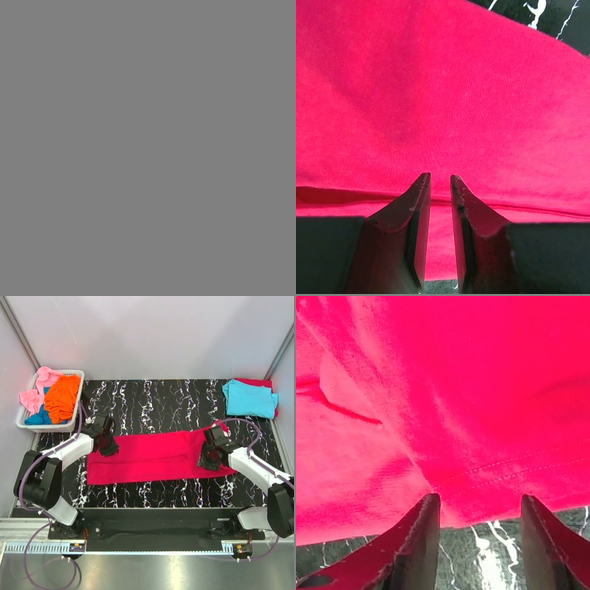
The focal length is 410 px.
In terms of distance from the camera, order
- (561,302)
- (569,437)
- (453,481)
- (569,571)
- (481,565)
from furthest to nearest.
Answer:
(481,565) → (453,481) → (569,437) → (561,302) → (569,571)

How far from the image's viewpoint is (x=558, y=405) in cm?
15.8

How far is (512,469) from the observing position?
6.80 inches

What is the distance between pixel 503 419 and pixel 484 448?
0.052 feet

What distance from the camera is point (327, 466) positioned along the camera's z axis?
20.9 cm

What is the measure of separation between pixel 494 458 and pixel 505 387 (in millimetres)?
32

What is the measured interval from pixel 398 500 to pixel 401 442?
35 millimetres

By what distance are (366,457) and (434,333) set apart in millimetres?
71

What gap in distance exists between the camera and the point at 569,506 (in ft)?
0.56

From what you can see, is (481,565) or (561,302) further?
(481,565)

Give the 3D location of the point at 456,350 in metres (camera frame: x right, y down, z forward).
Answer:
(0.005, -0.035, 0.160)

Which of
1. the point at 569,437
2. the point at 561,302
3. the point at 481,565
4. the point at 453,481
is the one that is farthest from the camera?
the point at 481,565

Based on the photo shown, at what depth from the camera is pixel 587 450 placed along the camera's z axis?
0.521 ft

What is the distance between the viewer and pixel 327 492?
21.7cm

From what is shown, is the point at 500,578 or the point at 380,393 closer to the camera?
the point at 380,393

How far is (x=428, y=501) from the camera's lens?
139mm

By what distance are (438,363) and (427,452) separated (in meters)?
0.04

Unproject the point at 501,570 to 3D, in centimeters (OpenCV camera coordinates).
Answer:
(3.1, 6.8, 21.7)

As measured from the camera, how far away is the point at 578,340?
14.4 cm

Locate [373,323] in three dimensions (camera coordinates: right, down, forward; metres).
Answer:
(-0.027, -0.046, 0.164)

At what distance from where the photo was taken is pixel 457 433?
17.5 cm

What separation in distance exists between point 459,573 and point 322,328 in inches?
5.62

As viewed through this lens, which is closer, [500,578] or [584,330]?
[584,330]
